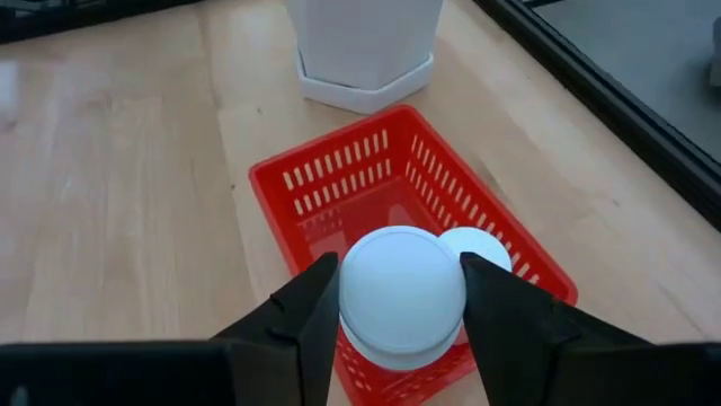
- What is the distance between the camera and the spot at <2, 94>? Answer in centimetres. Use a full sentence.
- From the lens, the spot at <2, 94> is about 36.0 centimetres away.
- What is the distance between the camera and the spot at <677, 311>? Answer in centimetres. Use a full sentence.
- From the lens, the spot at <677, 311> is about 21.1 centimetres away.
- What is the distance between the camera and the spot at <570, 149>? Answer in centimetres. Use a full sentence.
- From the lens, the spot at <570, 149> is about 28.3 centimetres away.
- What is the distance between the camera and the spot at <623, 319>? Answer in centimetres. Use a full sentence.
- From the lens, the spot at <623, 319> is about 21.1 centimetres away.
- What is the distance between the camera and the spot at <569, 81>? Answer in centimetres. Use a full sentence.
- From the lens, the spot at <569, 81> is about 31.1 centimetres away.
